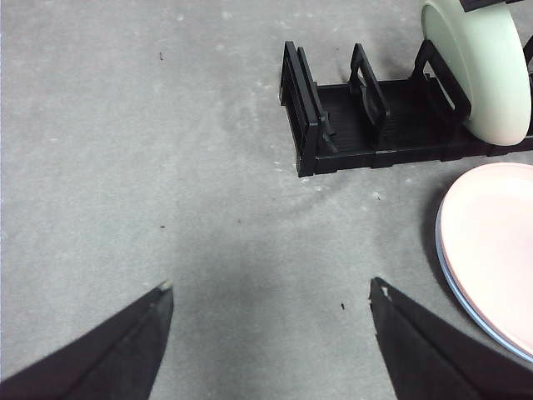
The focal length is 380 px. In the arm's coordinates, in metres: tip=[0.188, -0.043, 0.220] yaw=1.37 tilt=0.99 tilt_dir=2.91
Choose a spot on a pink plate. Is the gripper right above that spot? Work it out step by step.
Pink plate: at (485, 224)
Where the gripper would land: (264, 397)
Offset right in the image ≈ 0.214 m
Offset up in the image ≈ 0.151 m
Image right, in the arm's axes = (cos(yaw), sin(yaw)) = (cos(1.37), sin(1.37)) = (0.199, 0.980)
Image up, in the arm's axes = (-sin(yaw), cos(yaw)) = (-0.980, 0.199)
Move = offset right · image right + offset up · image up = 0.214 · (0.199, 0.980) + 0.151 · (-0.980, 0.199) = (-0.105, 0.240) m
Goal = tip + move = (0.188, -0.043) + (-0.105, 0.240) = (0.083, 0.197) m
Length of the move = √((-0.105)² + 0.240²) = 0.262 m
Lined up (within 0.02 m)? 0.262 ≥ 0.02, so no
